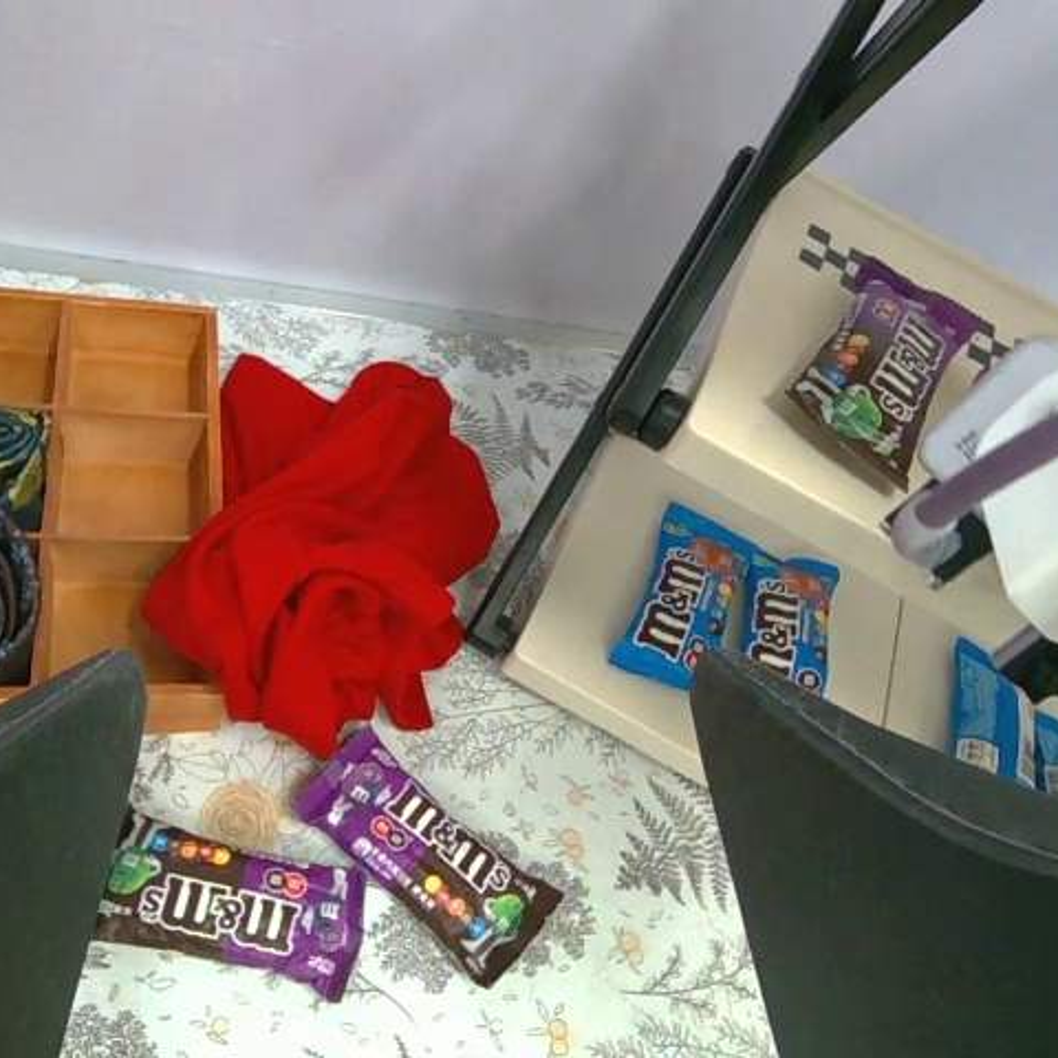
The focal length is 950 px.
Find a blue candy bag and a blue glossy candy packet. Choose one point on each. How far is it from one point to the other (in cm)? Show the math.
Blue candy bag: pixel (992, 715), depth: about 58.5 cm
Blue glossy candy packet: pixel (792, 583), depth: about 60.3 cm
Gap across the image: about 14.5 cm
Depth gap = 60.3 - 58.5 = 1.8 cm
Distance = sqrt(gap across the image^2 + depth gap^2) = sqrt(14.5^2 + 1.8^2) = 14.6 cm
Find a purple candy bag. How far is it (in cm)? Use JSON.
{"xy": [241, 909], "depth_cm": 43.3}
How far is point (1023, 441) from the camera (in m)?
0.20
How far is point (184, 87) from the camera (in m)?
0.57
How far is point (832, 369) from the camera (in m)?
0.40
